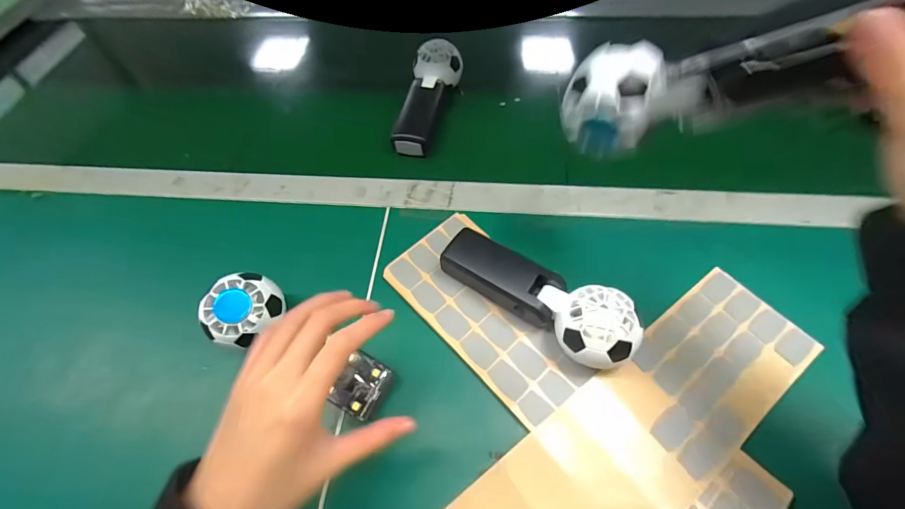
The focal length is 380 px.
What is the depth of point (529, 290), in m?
0.293
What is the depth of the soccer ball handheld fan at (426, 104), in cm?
47.6
